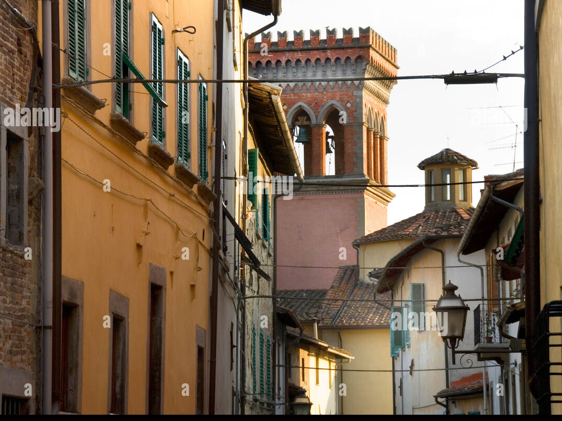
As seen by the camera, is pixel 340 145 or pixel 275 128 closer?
pixel 275 128

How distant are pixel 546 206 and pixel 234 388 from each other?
11171 millimetres

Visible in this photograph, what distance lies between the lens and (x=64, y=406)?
34.5ft

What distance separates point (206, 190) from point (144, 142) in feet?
12.0

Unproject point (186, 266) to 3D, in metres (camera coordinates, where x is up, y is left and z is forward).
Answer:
(-0.76, 1.27, 15.94)

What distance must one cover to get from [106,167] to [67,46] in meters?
1.71

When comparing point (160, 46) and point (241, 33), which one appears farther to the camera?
point (241, 33)

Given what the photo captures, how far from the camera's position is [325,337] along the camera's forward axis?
5322 centimetres

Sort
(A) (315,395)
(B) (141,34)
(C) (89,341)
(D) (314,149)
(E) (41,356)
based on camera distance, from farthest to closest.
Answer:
(D) (314,149)
(A) (315,395)
(B) (141,34)
(C) (89,341)
(E) (41,356)

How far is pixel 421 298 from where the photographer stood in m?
34.9

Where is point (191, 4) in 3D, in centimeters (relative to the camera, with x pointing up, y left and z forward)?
(287, 125, 1653)

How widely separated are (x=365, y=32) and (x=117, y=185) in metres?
53.6

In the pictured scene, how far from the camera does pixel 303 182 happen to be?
25744mm

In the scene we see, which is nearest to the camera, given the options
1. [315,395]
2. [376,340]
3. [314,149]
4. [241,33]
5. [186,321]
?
[186,321]

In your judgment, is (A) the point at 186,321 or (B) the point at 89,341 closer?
(B) the point at 89,341

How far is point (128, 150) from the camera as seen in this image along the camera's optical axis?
1262cm

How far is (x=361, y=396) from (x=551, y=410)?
4227 centimetres

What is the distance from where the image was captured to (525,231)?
40.5 ft

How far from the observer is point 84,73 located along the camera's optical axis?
10.9 meters

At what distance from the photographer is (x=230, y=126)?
2155cm

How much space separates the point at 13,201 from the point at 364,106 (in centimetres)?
5438

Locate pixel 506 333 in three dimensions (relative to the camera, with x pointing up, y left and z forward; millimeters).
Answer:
(-1998, -3653, 19286)

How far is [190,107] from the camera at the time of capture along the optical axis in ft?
54.1
